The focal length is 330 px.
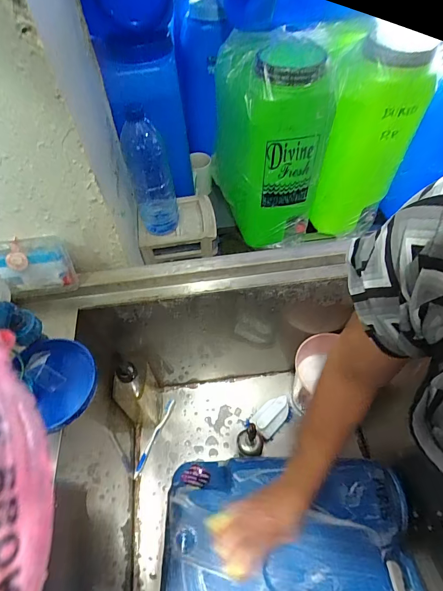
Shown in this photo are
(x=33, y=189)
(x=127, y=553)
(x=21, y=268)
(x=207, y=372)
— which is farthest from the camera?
(x=207, y=372)

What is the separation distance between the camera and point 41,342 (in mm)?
461

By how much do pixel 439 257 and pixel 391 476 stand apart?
522 mm

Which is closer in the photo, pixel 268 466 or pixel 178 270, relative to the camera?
pixel 178 270

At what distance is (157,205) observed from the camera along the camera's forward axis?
681mm

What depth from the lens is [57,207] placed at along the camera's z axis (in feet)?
1.472

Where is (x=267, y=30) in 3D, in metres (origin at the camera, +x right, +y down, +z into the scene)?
(0.087, -0.504, 0.633)

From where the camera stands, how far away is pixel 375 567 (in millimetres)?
503

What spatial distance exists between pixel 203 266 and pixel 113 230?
0.145 m

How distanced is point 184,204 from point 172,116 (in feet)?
0.992

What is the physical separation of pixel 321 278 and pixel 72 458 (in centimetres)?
67.6

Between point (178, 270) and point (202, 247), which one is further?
point (202, 247)

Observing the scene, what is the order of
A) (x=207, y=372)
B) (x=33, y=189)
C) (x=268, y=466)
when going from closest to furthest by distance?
1. (x=33, y=189)
2. (x=268, y=466)
3. (x=207, y=372)

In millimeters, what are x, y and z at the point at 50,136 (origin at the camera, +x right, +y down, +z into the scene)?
(-188, -176, 367)

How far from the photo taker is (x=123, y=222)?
635 millimetres

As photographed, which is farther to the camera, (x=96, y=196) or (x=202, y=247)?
(x=202, y=247)

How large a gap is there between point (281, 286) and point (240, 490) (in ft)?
1.148

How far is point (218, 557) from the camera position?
0.491 m

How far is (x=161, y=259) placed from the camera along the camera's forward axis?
2.413ft

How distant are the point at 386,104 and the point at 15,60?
60.6 centimetres

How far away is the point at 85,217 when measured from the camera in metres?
0.469

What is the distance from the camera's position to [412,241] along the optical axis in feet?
0.820

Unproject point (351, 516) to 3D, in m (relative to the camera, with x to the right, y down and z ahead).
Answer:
(0.208, 0.354, 0.536)
